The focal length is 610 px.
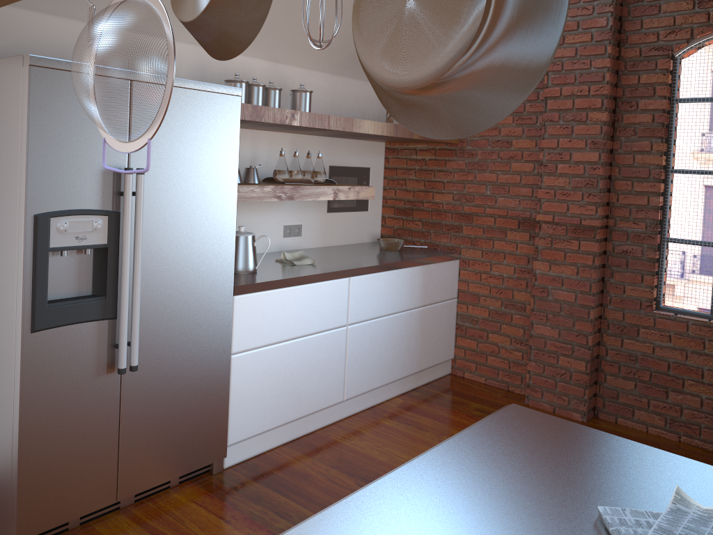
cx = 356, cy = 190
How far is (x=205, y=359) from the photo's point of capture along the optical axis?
2706mm

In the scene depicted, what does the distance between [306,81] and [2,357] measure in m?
2.46

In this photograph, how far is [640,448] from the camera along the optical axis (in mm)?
1239

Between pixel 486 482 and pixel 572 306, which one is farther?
pixel 572 306

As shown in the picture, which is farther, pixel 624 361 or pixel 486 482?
pixel 624 361

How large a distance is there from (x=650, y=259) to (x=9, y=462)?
326 cm

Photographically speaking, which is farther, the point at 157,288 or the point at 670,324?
the point at 670,324

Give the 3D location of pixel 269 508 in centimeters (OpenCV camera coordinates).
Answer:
(-37, 133, 256)

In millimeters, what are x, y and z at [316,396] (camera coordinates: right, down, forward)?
(-215, 1105, 3283)

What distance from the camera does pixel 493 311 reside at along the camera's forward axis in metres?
4.16

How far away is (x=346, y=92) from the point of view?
4375mm

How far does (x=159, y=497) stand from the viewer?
260 centimetres

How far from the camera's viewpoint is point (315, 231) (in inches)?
166

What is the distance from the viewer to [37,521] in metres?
2.20

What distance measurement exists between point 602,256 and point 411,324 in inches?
48.7

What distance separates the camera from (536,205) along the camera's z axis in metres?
3.95

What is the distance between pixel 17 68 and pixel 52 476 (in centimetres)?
147

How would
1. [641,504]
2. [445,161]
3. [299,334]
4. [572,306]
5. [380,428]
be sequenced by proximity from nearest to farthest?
1. [641,504]
2. [299,334]
3. [380,428]
4. [572,306]
5. [445,161]

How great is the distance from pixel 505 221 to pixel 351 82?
1463mm

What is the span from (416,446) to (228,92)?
2030 mm

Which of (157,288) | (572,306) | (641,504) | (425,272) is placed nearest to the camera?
(641,504)

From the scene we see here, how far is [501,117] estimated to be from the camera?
0.60m

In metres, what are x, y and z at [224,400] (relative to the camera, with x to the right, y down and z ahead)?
(-0.60, 0.96, 2.80)
